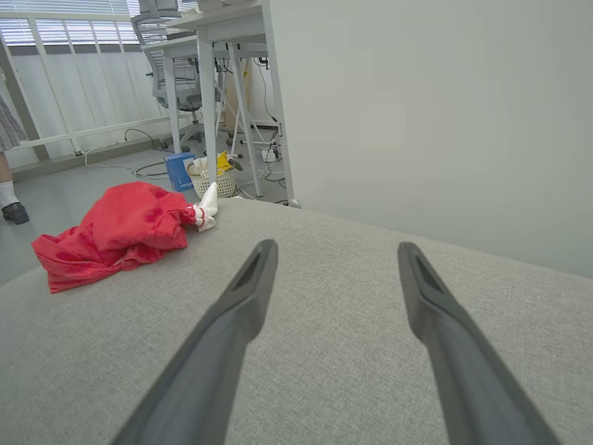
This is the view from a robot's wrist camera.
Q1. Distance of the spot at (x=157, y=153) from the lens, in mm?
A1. approx. 2924 millimetres

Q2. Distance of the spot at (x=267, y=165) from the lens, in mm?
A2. approx. 2213 millimetres

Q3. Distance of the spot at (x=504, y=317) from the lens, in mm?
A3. approx. 249 millimetres

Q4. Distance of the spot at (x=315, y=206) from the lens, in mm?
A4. approx. 843 millimetres

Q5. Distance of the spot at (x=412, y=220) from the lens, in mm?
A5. approx. 647 millimetres

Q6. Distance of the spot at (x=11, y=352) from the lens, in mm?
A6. approx. 312 millimetres

